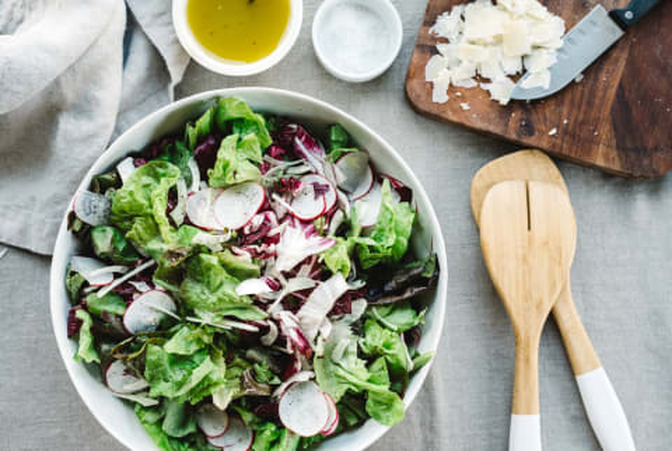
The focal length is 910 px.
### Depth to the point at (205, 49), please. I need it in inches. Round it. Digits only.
27

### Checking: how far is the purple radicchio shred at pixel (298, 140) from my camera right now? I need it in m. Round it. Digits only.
0.65

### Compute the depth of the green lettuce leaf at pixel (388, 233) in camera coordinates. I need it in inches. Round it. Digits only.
24

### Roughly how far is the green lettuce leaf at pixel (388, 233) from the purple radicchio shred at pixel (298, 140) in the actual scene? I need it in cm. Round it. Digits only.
10

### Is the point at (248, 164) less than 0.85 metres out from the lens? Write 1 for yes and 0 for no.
1

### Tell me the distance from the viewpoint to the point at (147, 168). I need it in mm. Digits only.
617

